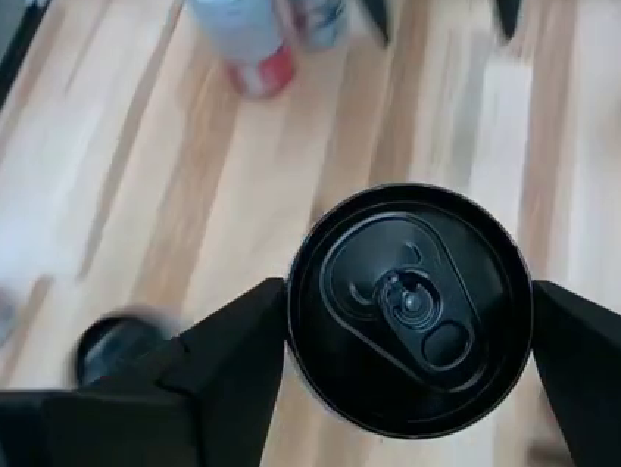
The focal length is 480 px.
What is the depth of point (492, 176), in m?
0.419
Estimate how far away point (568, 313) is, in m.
0.086
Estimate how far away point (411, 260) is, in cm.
10.7
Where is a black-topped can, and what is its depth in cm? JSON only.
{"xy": [409, 298], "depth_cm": 10.4}
